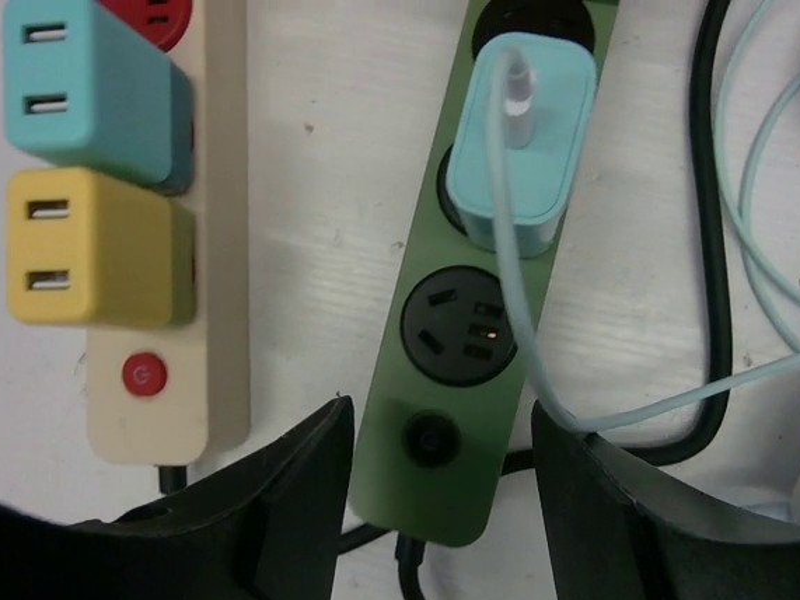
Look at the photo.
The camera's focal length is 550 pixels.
Question: Say the beige strip at (219, 210) is blown leftward. Does it drift toward the middle or the edge of the image?
A) the edge B) the middle
Answer: A) the edge

Question: Counting pixel rows from the top of the image, which of the yellow plug at (93, 246) or the light blue plug at (523, 140) has the higher row index?
A) the light blue plug B) the yellow plug
Answer: B) the yellow plug

Question: Taking x to grow rightward, would the offset dx = x_object - x_centre for the light blue plug at (523, 140) be negative or positive?
A) negative B) positive
Answer: B) positive

